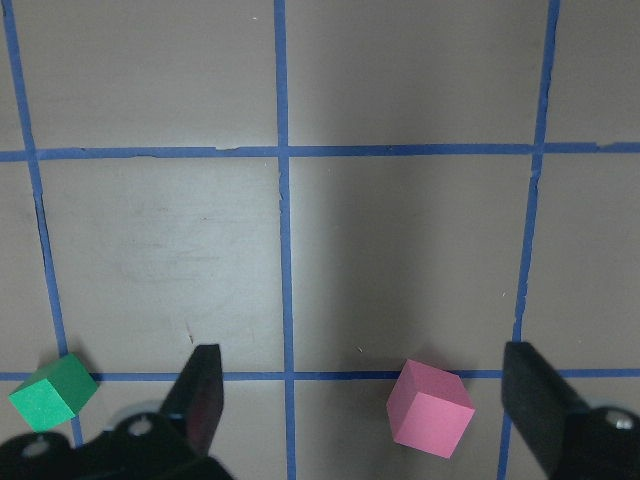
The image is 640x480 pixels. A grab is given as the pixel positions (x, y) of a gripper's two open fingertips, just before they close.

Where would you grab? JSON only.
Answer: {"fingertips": [[22, 369], [95, 405]]}

